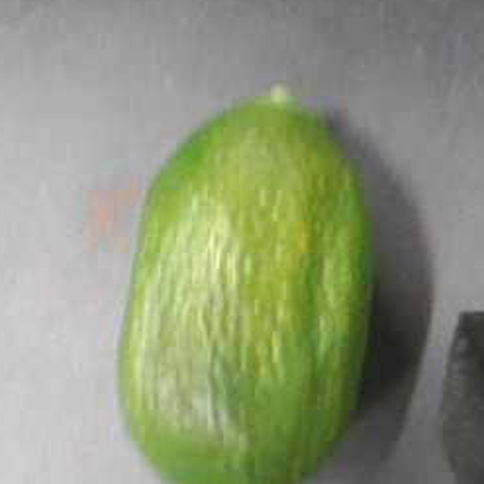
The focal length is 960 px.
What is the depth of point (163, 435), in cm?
18.3
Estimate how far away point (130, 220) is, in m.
0.23
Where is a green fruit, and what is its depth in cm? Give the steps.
Position in the image: (242, 355)
Endpoints: (132, 277), (367, 317)
Size in the image = √((367 - 132)² + (317 - 277)²) = 238 px
Real size ≈ 4.6 cm
Depth = focal length × real size / size in the image = 960 × 4.6 / 238 = 18.6 cm
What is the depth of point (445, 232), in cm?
20.9
